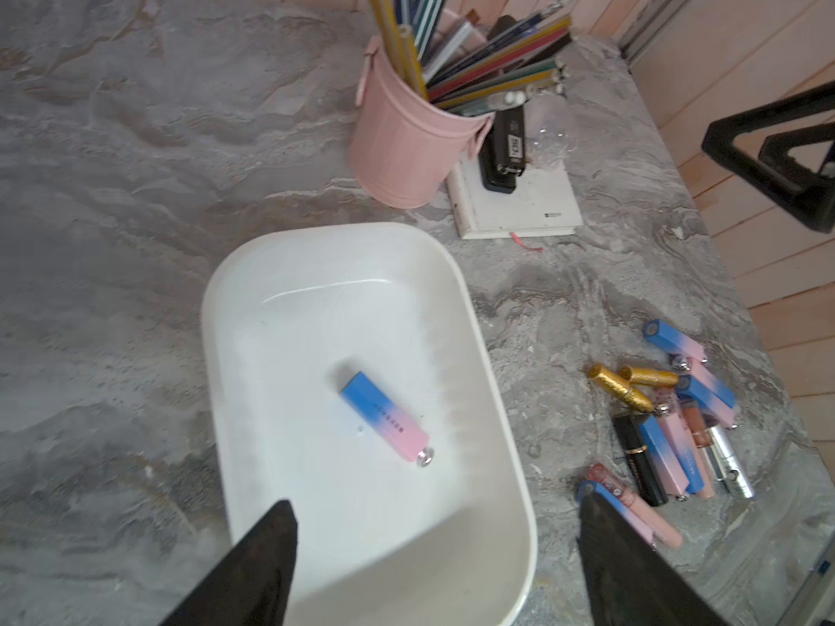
Query: Can you tell how far the gold tubes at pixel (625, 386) is from the camera?
A) 12 cm
B) 37 cm
C) 65 cm
D) 21 cm
Result: B)
Query: Relative to my gripper, is the gold tubes on the left or the right?
A) right
B) left
Result: A)
Query: Estimate how far the storage box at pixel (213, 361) sits to the left or right of the gripper tips.
A) right: 12 cm
B) left: 12 cm
Result: B)
Query: Quick one: depth of the storage box?
A) 20 cm
B) 11 cm
Result: A)
